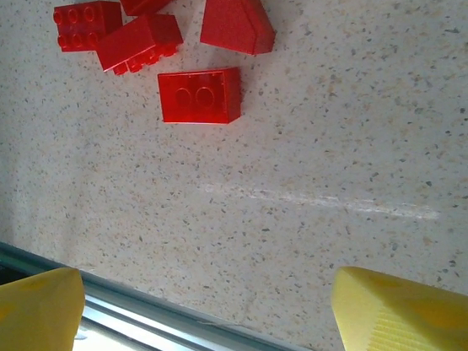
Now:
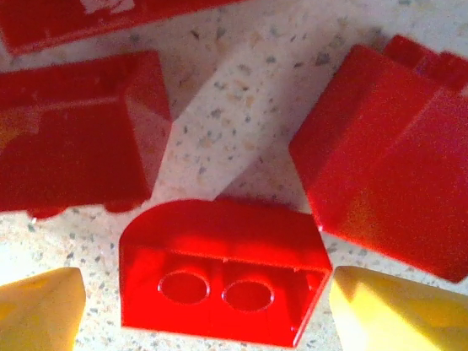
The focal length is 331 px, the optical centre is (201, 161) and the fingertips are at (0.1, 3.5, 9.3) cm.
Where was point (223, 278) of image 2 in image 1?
[193, 88]
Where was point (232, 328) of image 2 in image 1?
[202, 116]
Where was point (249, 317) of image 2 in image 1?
[208, 110]
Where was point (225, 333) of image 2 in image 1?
[201, 120]
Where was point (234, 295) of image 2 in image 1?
[200, 98]
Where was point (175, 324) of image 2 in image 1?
[183, 118]
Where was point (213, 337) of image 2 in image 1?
[196, 122]
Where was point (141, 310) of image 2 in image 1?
[170, 113]
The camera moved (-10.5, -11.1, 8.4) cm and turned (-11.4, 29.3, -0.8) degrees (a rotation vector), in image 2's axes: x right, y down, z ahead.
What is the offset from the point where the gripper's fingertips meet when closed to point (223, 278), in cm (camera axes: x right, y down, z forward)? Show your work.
In image 1: (193, 88)
Lens distortion: small
Without the rotation = (193, 88) rotated by (11.4, -29.3, 0.8) degrees = (-2, -8)
Disparity in y = -8 − 278 = -286 px
Pixels from centre = -8 − 161 = -169 px
Depth = (focal length × move down − pixels from centre × move ahead) ÷ disparity = (331 × (-11.1) − (-169) × 8.4) ÷ (-286) = (-3674.1 − (-1419.6)) ÷ (-286) = -2254.5 ÷ (-286) = 7.9 cm
Right of the camera = (x − centre x) × depth ÷ focal length = (223 − 201) × 7.9 ÷ 331 = 0.5 cm
Down from the camera = (y − centre y) × depth ÷ focal length = (278 − 161) × 7.9 ÷ 331 = 2.8 cm
From the fingertips = (right, down, depth) − fingertips = (0.5, 2.8, 7.9) − (0.1, 3.5, 9.3) = (0.4, -0.7, -1.4) cm
If I closed now, would that point be between the fingertips? maybe
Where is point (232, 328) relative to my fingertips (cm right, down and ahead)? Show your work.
In image 1: (202, 116)
Lens distortion: small
Without the rotation = (202, 116) rotated by (11.4, -29.3, 0.8) degrees = (12, 31)
Disparity in y = 31 − 328 = -297 px
Pixels from centre = 31 − 161 = -130 px
Depth = (focal length × move down − pixels from centre × move ahead) ÷ disparity = (331 × (-11.1) − (-130) × 8.4) ÷ (-297) = (-3674.1 − (-1092)) ÷ (-297) = -2582.1 ÷ (-297) = 8.7 cm
Right of the camera = (x − centre x) × depth ÷ focal length = (232 − 201) × 8.7 ÷ 331 = 0.8 cm
Down from the camera = (y − centre y) × depth ÷ focal length = (328 − 161) × 8.7 ÷ 331 = 4.4 cm
From the fingertips = (right, down, depth) − fingertips = (0.8, 4.4, 8.7) − (0.1, 3.5, 9.3) = (0.7, 0.9, -0.6) cm
If I closed now, would that point be between the fingertips? yes
